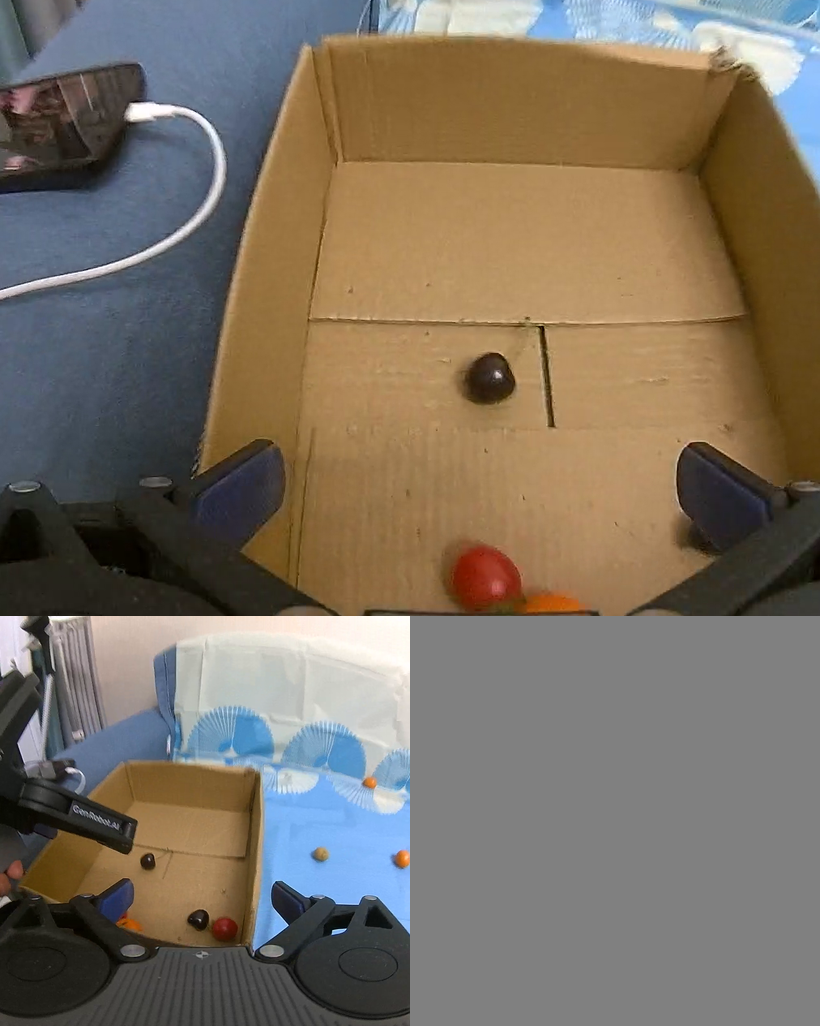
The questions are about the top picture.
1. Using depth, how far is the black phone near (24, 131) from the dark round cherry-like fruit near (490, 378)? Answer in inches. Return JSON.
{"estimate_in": 10}
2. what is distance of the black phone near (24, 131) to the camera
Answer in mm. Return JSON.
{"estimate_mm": 217}
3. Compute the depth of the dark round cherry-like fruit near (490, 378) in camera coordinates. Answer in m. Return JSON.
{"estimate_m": 0.30}
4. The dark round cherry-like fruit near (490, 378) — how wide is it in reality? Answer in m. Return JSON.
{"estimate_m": 0.03}
